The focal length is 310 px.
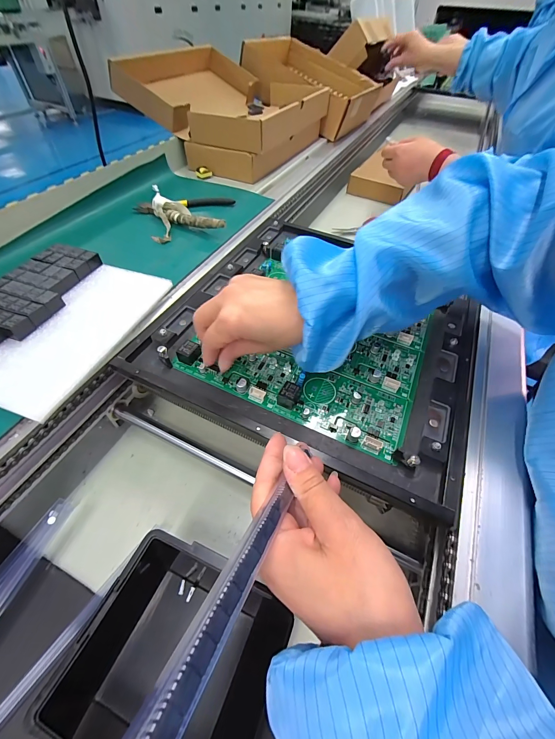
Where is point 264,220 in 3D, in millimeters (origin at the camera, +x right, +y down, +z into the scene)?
(-20, -237, 488)

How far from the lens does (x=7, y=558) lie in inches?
11.44

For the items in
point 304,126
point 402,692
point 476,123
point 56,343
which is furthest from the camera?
point 476,123

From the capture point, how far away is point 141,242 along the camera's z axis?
0.427 metres

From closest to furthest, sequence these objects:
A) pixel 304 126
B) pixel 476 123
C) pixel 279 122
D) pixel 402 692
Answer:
pixel 402 692, pixel 279 122, pixel 304 126, pixel 476 123

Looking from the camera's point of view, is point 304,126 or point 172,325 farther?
point 304,126

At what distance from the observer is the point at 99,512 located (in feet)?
1.053

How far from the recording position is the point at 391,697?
0.353 ft

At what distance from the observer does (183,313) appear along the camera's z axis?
34.8cm

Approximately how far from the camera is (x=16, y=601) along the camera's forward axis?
271 mm

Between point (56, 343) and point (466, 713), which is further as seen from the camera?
point (56, 343)

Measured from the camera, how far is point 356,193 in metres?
0.816

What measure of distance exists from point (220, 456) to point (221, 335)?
0.489 feet

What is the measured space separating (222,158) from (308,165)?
18.9cm

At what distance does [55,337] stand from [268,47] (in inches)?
36.49

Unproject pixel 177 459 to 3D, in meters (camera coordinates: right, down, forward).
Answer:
(-0.119, 0.107, 0.364)

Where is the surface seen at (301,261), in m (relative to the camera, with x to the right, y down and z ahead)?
(0.018, -0.083, 0.235)

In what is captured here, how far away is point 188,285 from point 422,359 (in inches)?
11.40

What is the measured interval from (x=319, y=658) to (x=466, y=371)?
11.19 inches

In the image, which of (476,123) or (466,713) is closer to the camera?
(466,713)

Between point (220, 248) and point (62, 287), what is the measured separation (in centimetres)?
19.8

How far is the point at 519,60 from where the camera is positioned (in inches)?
26.25

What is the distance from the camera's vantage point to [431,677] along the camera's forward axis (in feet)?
0.362
